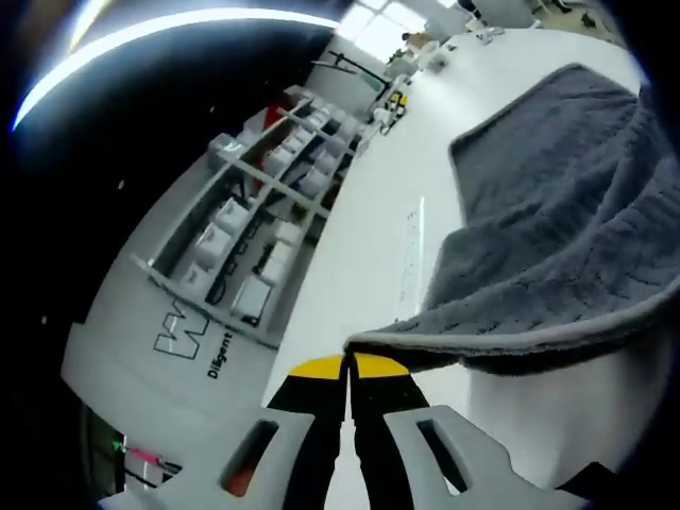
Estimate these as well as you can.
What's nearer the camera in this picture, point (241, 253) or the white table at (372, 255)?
The white table at (372, 255)

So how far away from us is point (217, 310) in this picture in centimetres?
155 centimeters

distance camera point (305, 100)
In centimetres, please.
364 centimeters

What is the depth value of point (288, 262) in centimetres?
224 centimeters

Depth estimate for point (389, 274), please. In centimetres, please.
38 centimeters

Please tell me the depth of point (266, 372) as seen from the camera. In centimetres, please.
206 centimeters

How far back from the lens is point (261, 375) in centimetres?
202 centimeters

